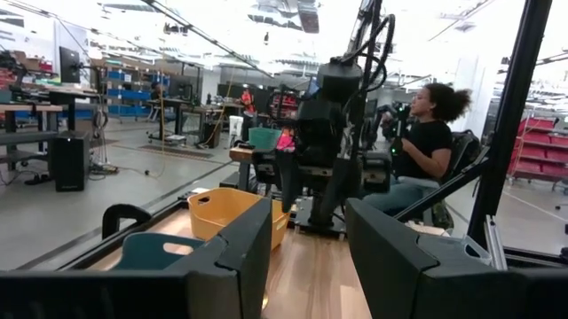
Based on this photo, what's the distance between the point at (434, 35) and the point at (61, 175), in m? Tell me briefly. approx 5.42 m
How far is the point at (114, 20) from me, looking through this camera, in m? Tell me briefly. Around 5.19 m.
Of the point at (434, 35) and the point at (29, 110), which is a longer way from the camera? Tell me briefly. The point at (434, 35) is the farther one.
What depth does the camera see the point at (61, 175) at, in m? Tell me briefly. I'd say 3.04 m.
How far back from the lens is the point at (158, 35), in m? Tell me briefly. 5.40 m or so.
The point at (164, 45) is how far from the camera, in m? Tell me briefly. I'd estimate 5.44 m.
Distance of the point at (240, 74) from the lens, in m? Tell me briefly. Around 5.66 m.
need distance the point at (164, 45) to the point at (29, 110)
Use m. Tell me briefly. Just about 2.96 m.
